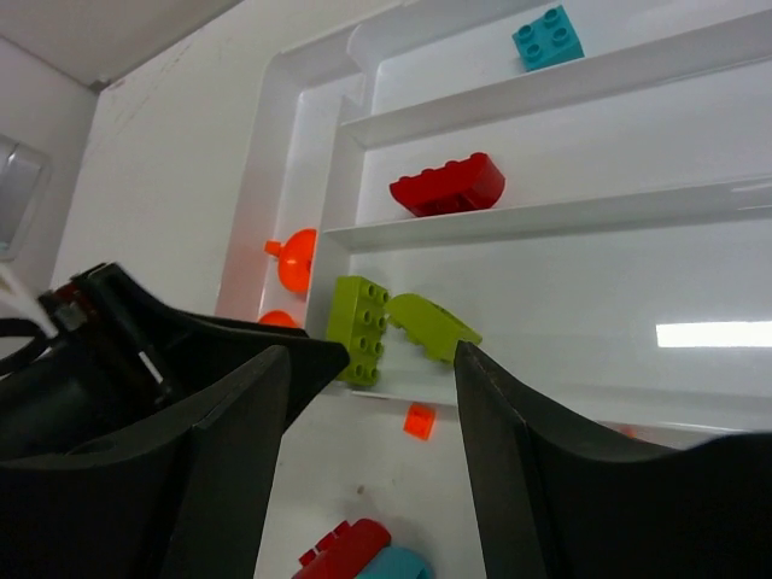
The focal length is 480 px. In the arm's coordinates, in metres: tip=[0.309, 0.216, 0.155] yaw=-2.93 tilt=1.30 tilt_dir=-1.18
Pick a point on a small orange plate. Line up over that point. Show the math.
Small orange plate: at (419, 421)
Where the gripper would land: (517, 404)
Gap right in the image ≈ -0.059 m
Gap up in the image ≈ -0.005 m
Image right, in the arm's axes = (cos(yaw), sin(yaw)) = (cos(-2.93), sin(-2.93)) = (-0.978, -0.210)
Image up, in the arm's axes = (-sin(yaw), cos(yaw)) = (0.210, -0.978)
Move = gap right * image right + gap up * image up = -0.059 * (-0.978, -0.210) + (-0.005) * (0.210, -0.978) = (0.057, 0.017) m
New position = tip + move = (0.309, 0.216) + (0.057, 0.017) = (0.366, 0.233) m
Distance to move = sqrt(0.057^2 + 0.017^2) = 0.059 m
Lined up before the move (within 0.02 m)? 0.059 >= 0.02, so no
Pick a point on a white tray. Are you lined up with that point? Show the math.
White tray: at (629, 229)
Where the gripper would land: (517, 404)
Gap right in the image ≈ 0.069 m
Gap up in the image ≈ 0.080 m
Image right, in the arm's axes = (cos(yaw), sin(yaw)) = (cos(-2.93), sin(-2.93)) = (-0.978, -0.210)
Image up, in the arm's axes = (-sin(yaw), cos(yaw)) = (0.210, -0.978)
Move = gap right * image right + gap up * image up = 0.069 * (-0.978, -0.210) + 0.080 * (0.210, -0.978) = (-0.051, -0.093) m
New position = tip + move = (0.309, 0.216) + (-0.051, -0.093) = (0.258, 0.123) m
Distance to move = sqrt((-0.051)^2 + (-0.093)^2) = 0.106 m
Lined up (within 0.02 m)? 0.106 >= 0.02, so no
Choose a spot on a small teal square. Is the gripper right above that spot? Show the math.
Small teal square: at (548, 41)
Where the gripper would land: (517, 404)
Gap right in the image ≈ 0.051 m
Gap up in the image ≈ 0.197 m
Image right, in the arm's axes = (cos(yaw), sin(yaw)) = (cos(-2.93), sin(-2.93)) = (-0.978, -0.210)
Image up, in the arm's axes = (-sin(yaw), cos(yaw)) = (0.210, -0.978)
Move = gap right * image right + gap up * image up = 0.051 * (-0.978, -0.210) + 0.197 * (0.210, -0.978) = (-0.009, -0.203) m
New position = tip + move = (0.309, 0.216) + (-0.009, -0.203) = (0.300, 0.013) m
Distance to move = sqrt((-0.009)^2 + (-0.203)^2) = 0.203 m
Lined up (within 0.02 m)? 0.203 >= 0.02, so no
